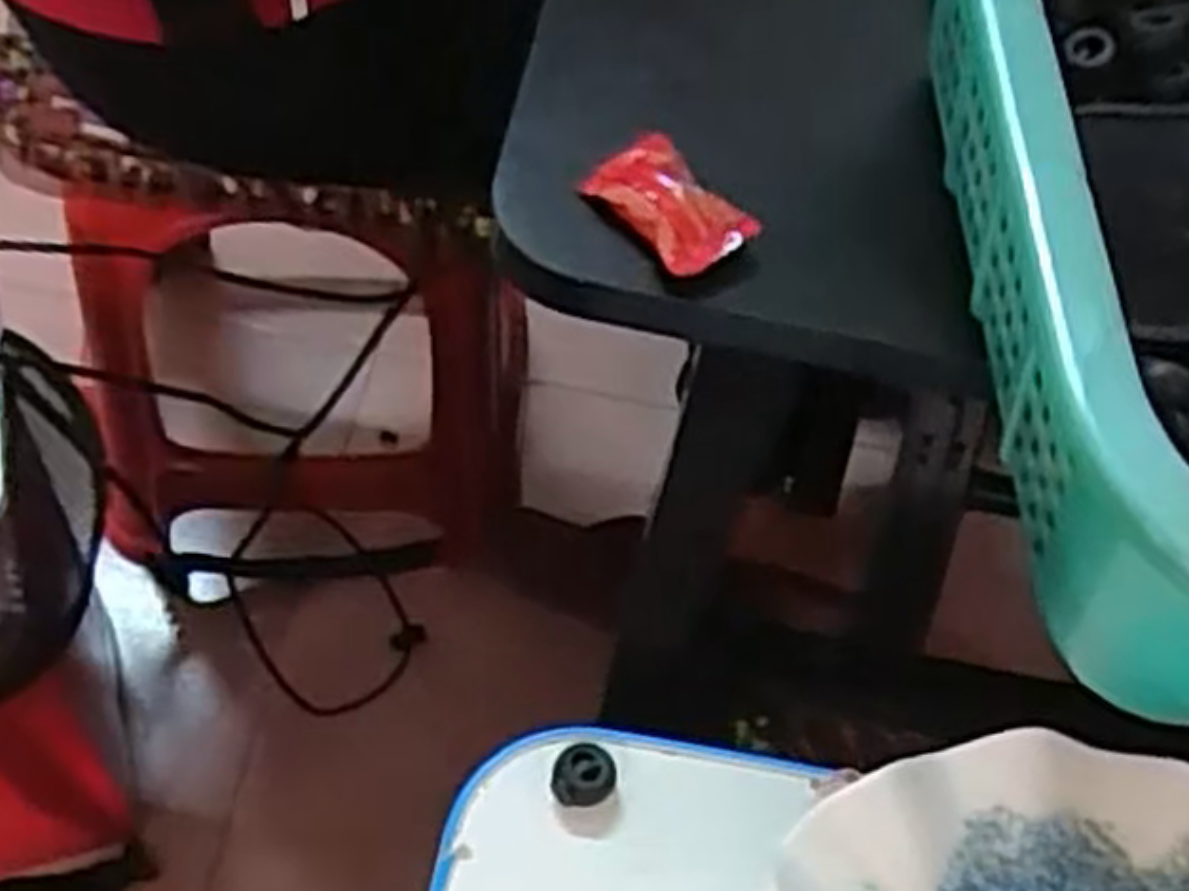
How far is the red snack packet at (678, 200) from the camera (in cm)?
37.5
